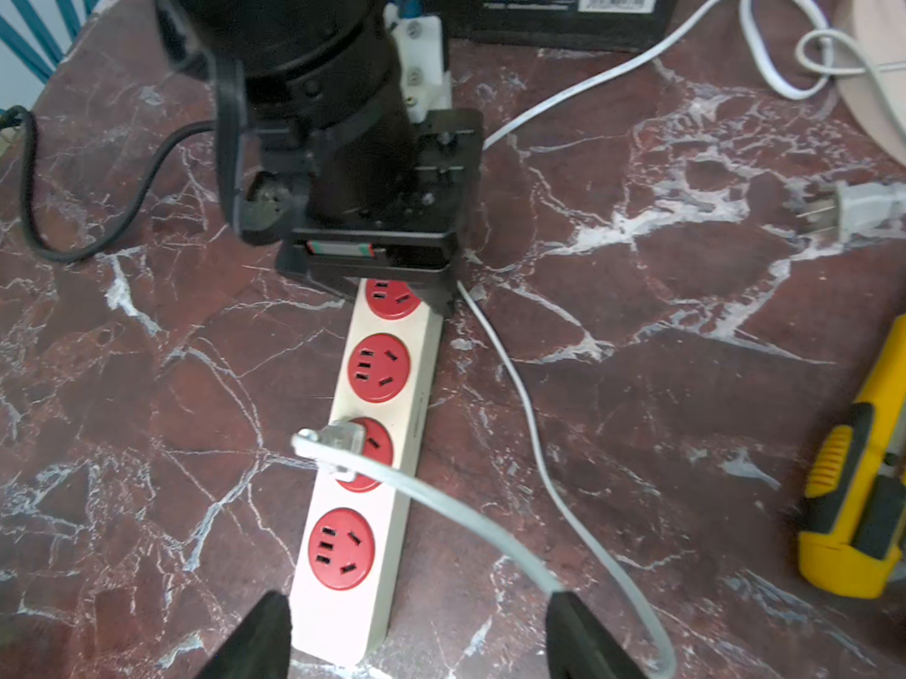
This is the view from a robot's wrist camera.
Do I correct left or right to get aligned with the yellow utility knife at (883,457)? Answer in JSON.
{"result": "right"}

how far ahead of the gripper tips is the yellow utility knife at (883,457) along its axis
(Unit: cm) Answer in JSON.
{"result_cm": 9.0}

